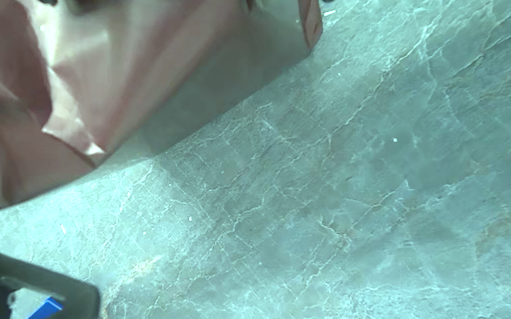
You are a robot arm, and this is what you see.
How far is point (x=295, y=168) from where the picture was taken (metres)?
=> Approx. 0.209 m
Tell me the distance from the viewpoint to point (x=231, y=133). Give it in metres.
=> Approx. 0.218 m
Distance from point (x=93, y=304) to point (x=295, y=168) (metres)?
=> Approx. 0.134 m
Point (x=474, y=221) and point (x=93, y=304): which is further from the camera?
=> Point (x=474, y=221)
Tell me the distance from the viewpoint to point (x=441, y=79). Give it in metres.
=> Approx. 0.183 m
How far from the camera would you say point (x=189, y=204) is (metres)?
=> Approx. 0.235 m
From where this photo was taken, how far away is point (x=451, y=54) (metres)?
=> Approx. 0.180 m
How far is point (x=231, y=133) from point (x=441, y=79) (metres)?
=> Approx. 0.112 m
